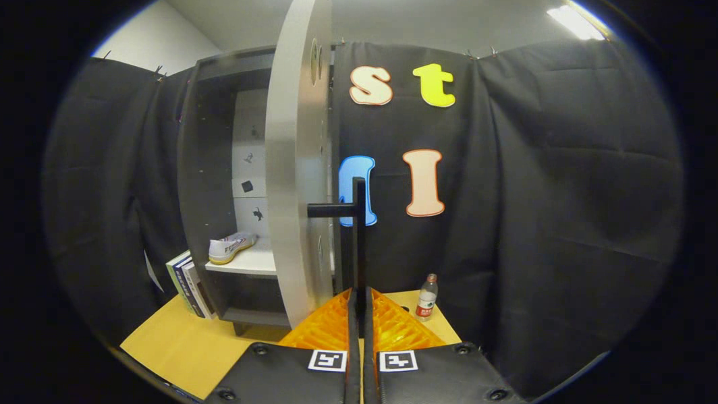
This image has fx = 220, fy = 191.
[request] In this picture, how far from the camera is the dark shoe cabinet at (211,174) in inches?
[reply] 21.5
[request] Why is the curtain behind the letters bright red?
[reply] It isn't red; the curtain is black.
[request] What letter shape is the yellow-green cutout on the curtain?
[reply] A lowercase t
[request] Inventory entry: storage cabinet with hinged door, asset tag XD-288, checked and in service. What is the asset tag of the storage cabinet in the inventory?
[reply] XD-288
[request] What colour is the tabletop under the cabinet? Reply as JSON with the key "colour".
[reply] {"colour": "yellow"}
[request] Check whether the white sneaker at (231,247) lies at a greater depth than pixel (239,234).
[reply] no
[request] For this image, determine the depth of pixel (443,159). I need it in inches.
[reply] 33.1
